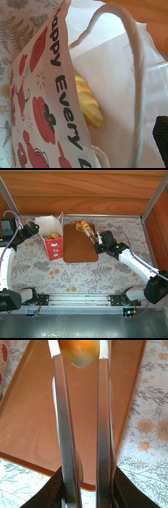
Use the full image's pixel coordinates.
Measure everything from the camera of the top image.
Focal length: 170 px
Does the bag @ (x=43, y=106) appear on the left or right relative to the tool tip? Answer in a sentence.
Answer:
With respect to the fingers, the bag @ (x=43, y=106) is located on the left.
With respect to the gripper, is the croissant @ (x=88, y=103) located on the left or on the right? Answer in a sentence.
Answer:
The croissant @ (x=88, y=103) is positioned to the gripper's right.
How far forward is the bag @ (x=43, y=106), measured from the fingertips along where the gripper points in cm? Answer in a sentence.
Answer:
The forward offset of the bag @ (x=43, y=106) from the gripper's fingertips along the approach axis is 6.7 cm.
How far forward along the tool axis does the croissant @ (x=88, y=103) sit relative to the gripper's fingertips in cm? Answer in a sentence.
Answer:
The approach depth from the fingertips to the croissant @ (x=88, y=103) is about 15.4 cm.
